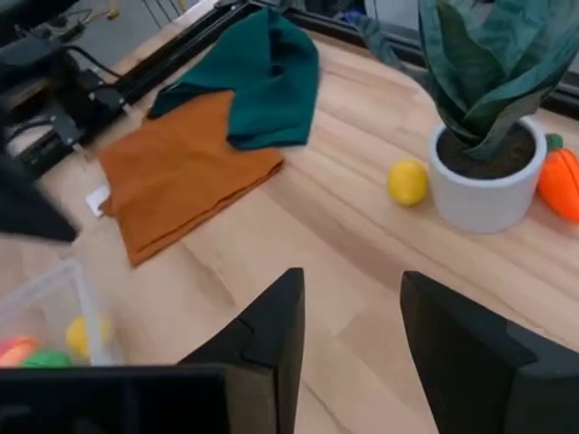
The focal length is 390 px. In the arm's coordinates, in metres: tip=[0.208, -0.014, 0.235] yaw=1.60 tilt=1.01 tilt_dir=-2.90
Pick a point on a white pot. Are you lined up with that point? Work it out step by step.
White pot: at (484, 183)
Where the gripper would land if it went straight down: (427, 421)
Gap right in the image: about 0.080 m
Gap up in the image: about 0.165 m
Image right, in the arm's axes = (cos(yaw), sin(yaw)) = (cos(1.60), sin(1.60)) = (-0.029, 1.000)
Image up, in the arm's axes = (-sin(yaw), cos(yaw)) = (-1.000, -0.029)
Move = gap right * image right + gap up * image up = 0.080 * (-0.029, 1.000) + 0.165 * (-1.000, -0.029) = (-0.167, 0.075) m
New position = tip + move = (0.208, -0.014) + (-0.167, 0.075) = (0.041, 0.061) m
Length of the move = sqrt((-0.167)^2 + 0.075^2) = 0.183 m
Lined up (within 0.02 m)? 0.183 >= 0.02, so no
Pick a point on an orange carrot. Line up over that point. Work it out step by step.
Orange carrot: at (565, 182)
Where the gripper would land if it went straight down: (427, 421)
Gap right in the image: about 0.152 m
Gap up in the image: about 0.179 m
Image right, in the arm's axes = (cos(yaw), sin(yaw)) = (cos(1.60), sin(1.60)) = (-0.029, 1.000)
Image up, in the arm's axes = (-sin(yaw), cos(yaw)) = (-1.000, -0.029)
Move = gap right * image right + gap up * image up = 0.152 * (-0.029, 1.000) + 0.179 * (-1.000, -0.029) = (-0.183, 0.147) m
New position = tip + move = (0.208, -0.014) + (-0.183, 0.147) = (0.025, 0.133) m
Length of the move = sqrt((-0.183)^2 + 0.147^2) = 0.235 m
Lined up before the move (within 0.02 m)? 0.235 >= 0.02, so no
